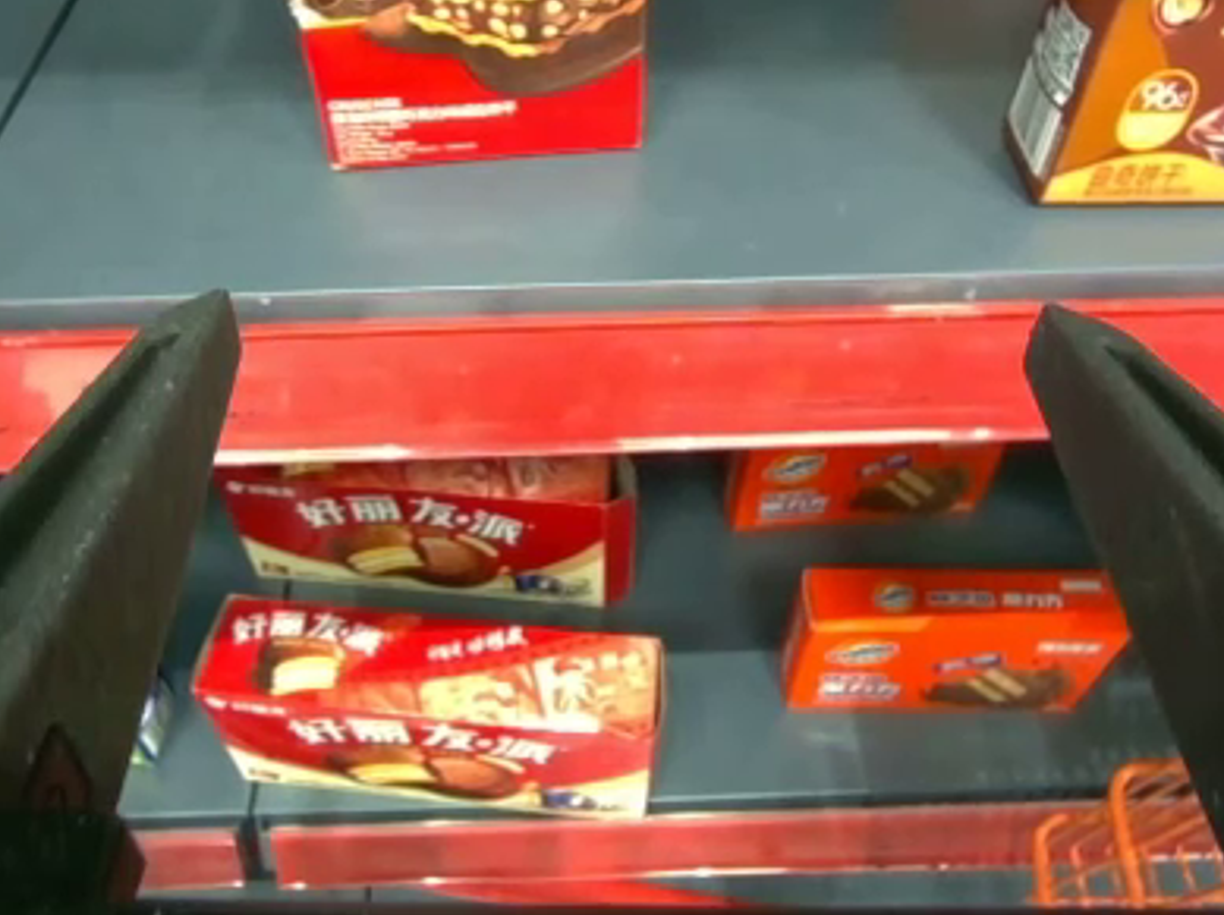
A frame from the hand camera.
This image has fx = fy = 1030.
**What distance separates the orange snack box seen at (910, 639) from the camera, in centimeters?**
About 56.0 cm.

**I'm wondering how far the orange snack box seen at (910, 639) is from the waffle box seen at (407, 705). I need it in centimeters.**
About 27.3 cm.

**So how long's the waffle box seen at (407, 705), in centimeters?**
About 23.1 cm.

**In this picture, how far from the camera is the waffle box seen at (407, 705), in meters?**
About 0.502 m.

